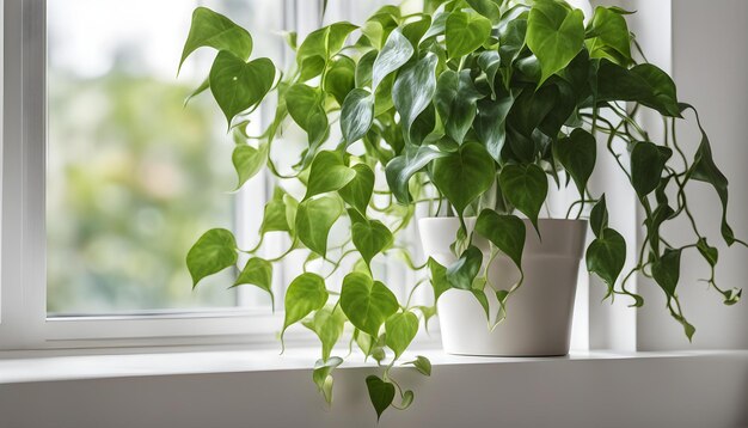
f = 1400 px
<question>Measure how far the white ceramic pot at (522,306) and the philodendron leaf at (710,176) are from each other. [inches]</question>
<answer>9.1 in</answer>
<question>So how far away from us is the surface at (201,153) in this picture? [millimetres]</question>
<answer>1638 mm</answer>
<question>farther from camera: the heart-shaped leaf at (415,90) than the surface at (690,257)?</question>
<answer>no</answer>
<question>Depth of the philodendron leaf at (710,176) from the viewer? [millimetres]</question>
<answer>1384 mm</answer>
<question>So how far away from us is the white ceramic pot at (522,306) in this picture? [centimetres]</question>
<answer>144.8 cm</answer>
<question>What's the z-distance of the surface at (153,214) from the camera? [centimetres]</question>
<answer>161.5 cm</answer>
